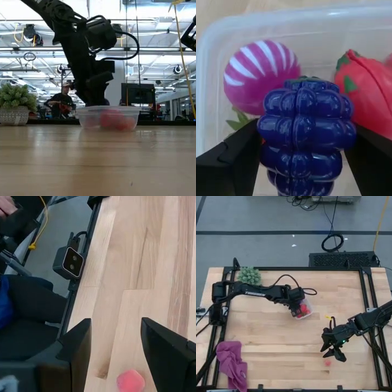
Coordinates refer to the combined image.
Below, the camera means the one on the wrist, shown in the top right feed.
How close are the fingertips to the purple berry at (304, 134), distance-wise?
=> I'd put it at 0.034 meters.
